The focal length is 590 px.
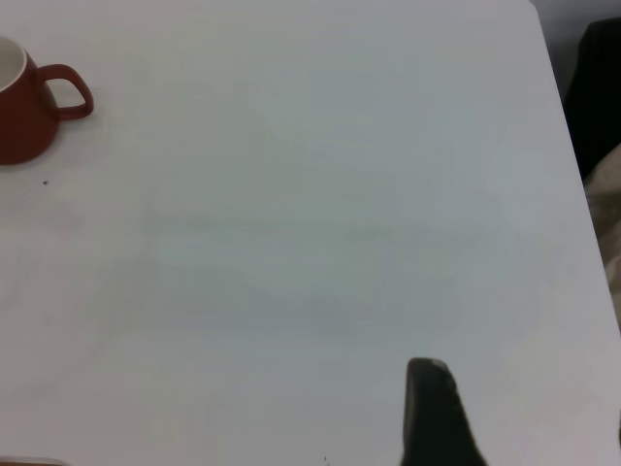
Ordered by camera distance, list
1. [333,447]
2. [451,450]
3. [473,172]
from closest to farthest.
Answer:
[451,450], [333,447], [473,172]

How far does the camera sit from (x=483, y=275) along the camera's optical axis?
51.7 cm

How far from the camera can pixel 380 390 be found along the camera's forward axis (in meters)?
0.465

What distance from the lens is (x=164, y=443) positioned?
438mm

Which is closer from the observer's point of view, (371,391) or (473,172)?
(371,391)

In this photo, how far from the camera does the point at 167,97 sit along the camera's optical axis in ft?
1.929

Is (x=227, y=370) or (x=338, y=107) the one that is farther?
(x=338, y=107)

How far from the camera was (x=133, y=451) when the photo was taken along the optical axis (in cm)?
43.4

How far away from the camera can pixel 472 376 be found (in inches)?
18.66

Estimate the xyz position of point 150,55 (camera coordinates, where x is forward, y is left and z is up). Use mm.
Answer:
(613, 159, 188)

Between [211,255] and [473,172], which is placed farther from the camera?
[473,172]

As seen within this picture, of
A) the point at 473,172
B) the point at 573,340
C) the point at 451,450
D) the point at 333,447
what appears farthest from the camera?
the point at 473,172

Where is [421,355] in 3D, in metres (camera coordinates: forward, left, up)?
(0.480, -0.094, -0.096)

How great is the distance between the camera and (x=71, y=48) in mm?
610

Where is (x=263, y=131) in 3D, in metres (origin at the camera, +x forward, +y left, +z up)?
(0.576, 0.041, 0.104)

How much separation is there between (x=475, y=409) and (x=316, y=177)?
0.244m

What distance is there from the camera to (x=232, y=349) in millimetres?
473

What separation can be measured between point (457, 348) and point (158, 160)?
315 millimetres

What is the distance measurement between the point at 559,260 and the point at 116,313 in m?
0.384

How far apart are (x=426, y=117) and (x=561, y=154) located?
13.6 centimetres

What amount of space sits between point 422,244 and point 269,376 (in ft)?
0.590

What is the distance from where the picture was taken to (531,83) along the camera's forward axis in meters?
0.627

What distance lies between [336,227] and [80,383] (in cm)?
24.5
